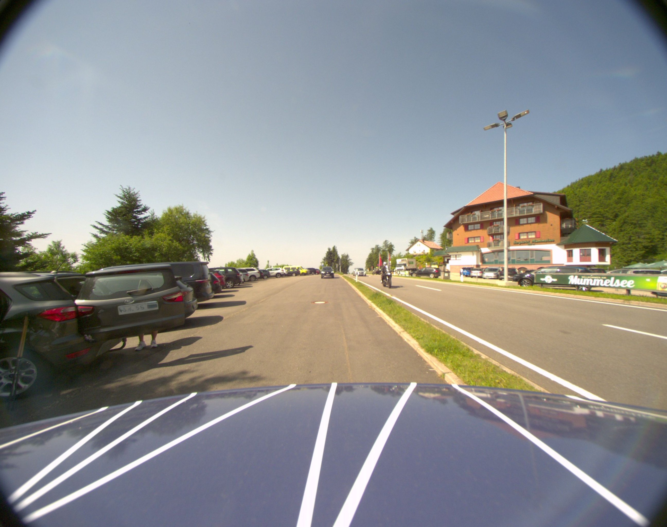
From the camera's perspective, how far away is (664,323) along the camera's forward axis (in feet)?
19.5

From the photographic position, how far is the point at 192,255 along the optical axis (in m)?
24.7

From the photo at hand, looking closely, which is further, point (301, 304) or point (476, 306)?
point (301, 304)

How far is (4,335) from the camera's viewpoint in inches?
112

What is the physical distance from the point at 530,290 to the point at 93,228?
33307 millimetres

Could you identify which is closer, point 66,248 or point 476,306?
point 476,306

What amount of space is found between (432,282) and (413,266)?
4187 cm

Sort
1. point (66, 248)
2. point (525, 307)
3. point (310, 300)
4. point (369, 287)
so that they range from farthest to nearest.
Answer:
point (66, 248), point (369, 287), point (310, 300), point (525, 307)

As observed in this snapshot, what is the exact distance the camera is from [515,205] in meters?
46.7

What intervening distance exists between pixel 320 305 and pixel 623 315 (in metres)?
9.66

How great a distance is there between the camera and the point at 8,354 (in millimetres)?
2810

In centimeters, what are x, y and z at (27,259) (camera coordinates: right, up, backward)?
(-1135, 25, -866)

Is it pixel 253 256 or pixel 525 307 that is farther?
pixel 253 256

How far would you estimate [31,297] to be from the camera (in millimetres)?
3072

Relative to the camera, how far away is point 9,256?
799 centimetres

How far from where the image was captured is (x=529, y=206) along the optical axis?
144ft

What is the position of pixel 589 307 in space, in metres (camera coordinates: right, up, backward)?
(8.92, -1.44, -8.21)

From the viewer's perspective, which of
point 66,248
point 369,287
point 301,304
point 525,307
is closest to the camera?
point 525,307

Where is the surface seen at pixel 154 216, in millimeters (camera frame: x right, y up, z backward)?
(-19959, 5498, -25865)

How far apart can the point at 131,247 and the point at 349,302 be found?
60.9 feet

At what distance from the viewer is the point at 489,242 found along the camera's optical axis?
4947cm

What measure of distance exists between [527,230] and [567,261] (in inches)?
321

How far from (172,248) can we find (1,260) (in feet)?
45.4
